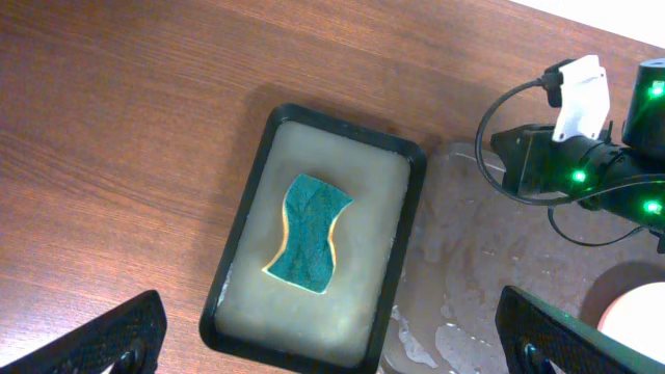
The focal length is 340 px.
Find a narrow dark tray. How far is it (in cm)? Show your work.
Position in the image: (227, 344)
Endpoints: (234, 220), (400, 273)
Apparent size = √((400 - 234)² + (273 - 220)²) = 174 px
Actual size ≈ 19.4 cm
Depth = focal length · actual size / apparent size = 340 · 19.4 / 174 = 37.9 cm
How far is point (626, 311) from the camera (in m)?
0.421
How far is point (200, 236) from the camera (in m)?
0.381
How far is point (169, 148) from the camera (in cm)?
39.5
